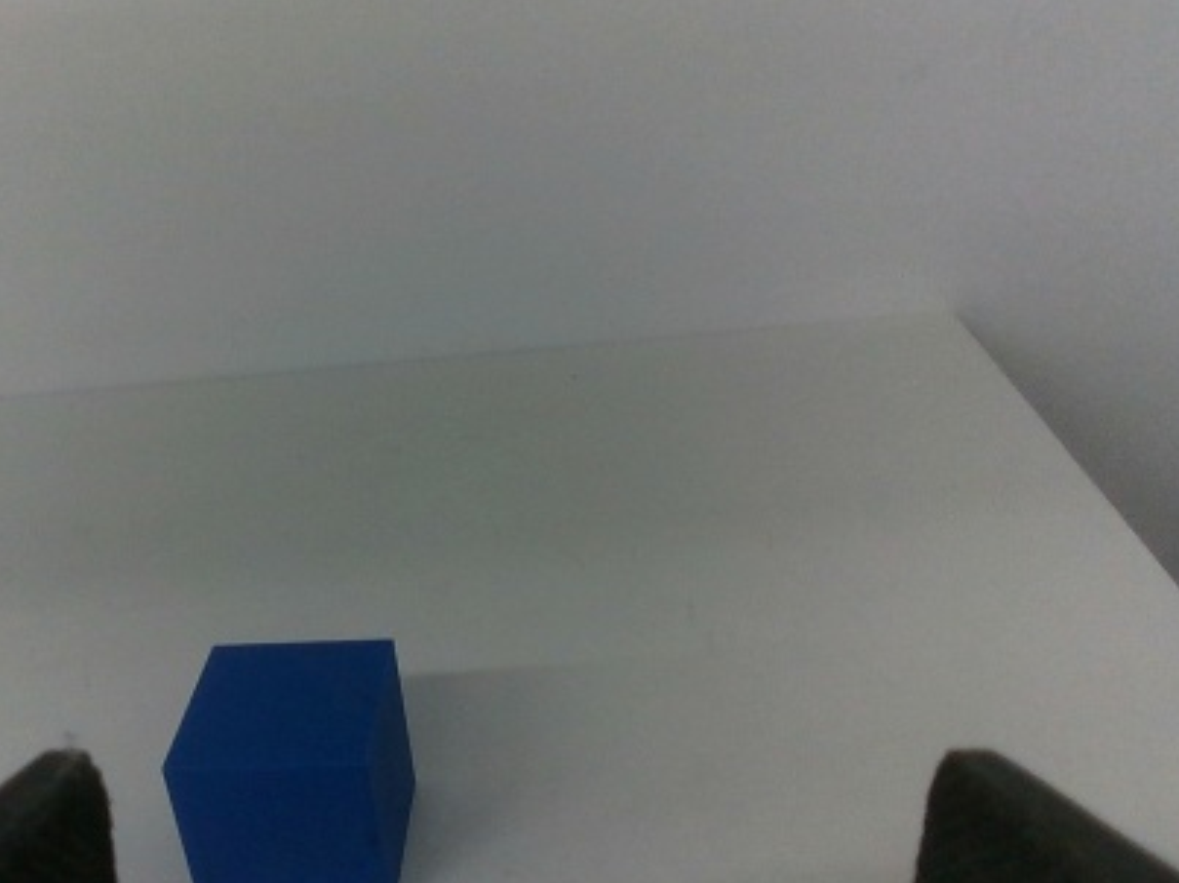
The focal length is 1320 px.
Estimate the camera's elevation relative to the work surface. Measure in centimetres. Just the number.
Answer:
24.8
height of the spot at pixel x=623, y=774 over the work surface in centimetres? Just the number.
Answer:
0.0
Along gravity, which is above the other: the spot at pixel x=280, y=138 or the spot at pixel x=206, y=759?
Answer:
spot at pixel x=280, y=138
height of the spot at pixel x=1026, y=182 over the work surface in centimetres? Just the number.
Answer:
6.1
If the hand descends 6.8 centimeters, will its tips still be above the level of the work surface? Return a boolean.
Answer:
true
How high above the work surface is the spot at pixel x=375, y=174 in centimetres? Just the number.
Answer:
9.4
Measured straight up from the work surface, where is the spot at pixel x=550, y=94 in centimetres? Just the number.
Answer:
12.2
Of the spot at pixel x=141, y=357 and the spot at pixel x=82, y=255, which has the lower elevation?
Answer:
spot at pixel x=141, y=357
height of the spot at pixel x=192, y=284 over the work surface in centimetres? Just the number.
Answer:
5.1
